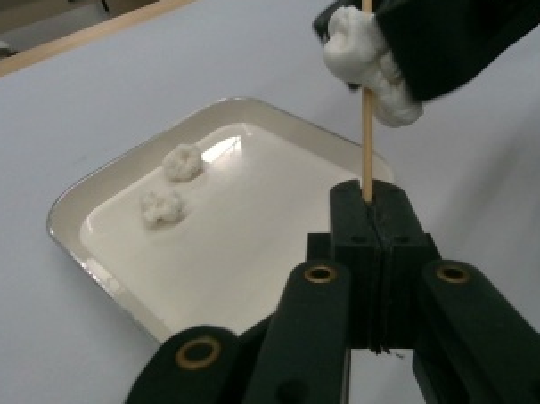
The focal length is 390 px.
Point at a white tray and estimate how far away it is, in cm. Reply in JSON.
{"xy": [195, 273], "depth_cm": 19.7}
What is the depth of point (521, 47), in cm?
35.7
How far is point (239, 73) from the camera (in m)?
0.34
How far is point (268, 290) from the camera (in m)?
0.19
